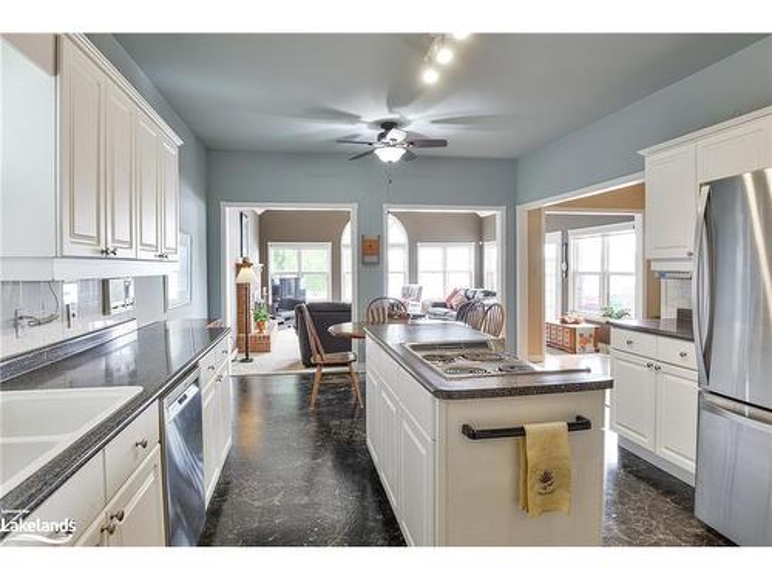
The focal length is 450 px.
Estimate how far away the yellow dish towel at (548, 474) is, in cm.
155.6
